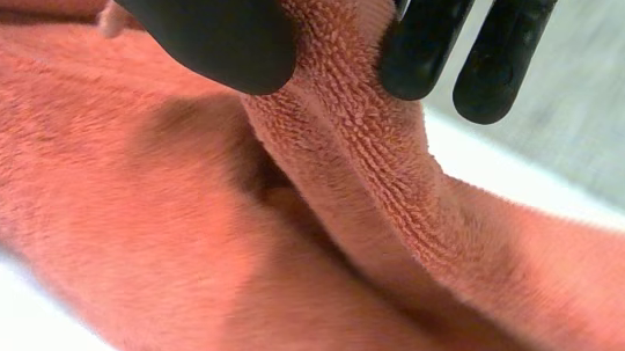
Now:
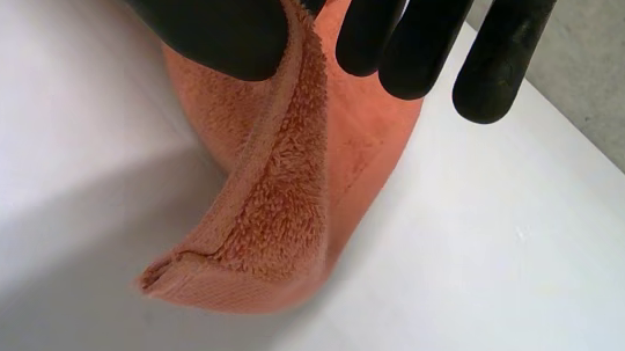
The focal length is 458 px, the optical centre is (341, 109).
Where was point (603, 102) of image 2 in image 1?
out of view
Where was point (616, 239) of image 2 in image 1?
out of view
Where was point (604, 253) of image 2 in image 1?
out of view
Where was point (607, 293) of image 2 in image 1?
out of view
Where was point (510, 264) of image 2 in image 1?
out of view
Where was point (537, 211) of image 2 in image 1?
out of view
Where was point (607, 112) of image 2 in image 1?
out of view
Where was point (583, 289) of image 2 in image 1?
out of view
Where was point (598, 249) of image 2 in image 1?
out of view
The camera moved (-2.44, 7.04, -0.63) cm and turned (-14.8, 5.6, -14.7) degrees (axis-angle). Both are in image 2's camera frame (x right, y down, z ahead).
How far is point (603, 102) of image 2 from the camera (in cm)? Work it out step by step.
Match in image 1: out of view, so can't triangulate
Estimated depth ~ 60.2 cm
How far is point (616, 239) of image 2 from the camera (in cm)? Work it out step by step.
Match in image 1: out of view, so can't triangulate
Estimated depth ~ 42.9 cm
